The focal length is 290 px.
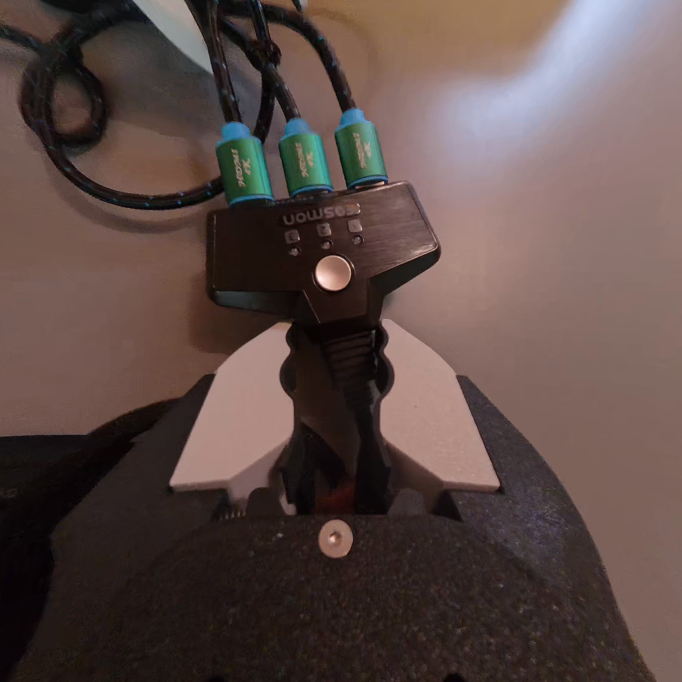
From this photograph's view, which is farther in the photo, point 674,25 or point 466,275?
point 674,25

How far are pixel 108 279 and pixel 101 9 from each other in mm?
154

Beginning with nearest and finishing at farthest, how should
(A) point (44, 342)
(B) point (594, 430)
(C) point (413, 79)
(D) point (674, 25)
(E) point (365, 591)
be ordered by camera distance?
(E) point (365, 591), (A) point (44, 342), (B) point (594, 430), (C) point (413, 79), (D) point (674, 25)

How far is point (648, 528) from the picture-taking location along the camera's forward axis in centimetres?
15.1

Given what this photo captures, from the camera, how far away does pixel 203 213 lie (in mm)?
153

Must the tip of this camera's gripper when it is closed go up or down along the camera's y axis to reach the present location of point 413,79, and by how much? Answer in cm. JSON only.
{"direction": "up", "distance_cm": 15.8}

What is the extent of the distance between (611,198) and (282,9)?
8.53 inches

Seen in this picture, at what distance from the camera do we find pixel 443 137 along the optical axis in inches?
6.98

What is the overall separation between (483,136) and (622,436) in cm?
19.4

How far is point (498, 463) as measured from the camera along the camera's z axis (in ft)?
0.221

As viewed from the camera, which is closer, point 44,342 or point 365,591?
point 365,591

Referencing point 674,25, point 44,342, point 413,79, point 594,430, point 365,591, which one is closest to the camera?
point 365,591

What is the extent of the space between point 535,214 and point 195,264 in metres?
0.200

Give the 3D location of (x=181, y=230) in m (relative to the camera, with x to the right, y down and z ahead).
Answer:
(-0.083, -0.058, 0.150)

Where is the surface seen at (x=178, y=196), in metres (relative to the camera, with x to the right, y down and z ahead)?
(-0.080, -0.071, 0.141)

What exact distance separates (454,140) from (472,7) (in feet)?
0.358

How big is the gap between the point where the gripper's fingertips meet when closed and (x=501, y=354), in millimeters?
93

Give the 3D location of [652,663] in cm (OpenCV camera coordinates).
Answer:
(15.2, 15.7, 14.0)

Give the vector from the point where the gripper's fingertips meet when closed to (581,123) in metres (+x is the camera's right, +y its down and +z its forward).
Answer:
(0.162, -0.137, 0.046)

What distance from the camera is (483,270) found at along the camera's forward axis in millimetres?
165

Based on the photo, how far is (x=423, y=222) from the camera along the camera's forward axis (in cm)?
12.4

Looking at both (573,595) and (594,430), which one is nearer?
(573,595)

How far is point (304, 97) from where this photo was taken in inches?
6.76

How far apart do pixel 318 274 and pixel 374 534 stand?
3.56 inches

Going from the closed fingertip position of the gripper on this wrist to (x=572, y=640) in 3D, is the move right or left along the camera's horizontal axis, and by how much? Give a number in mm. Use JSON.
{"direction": "right", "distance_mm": 34}

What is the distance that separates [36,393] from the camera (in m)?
0.129

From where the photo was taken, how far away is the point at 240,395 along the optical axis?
85 mm
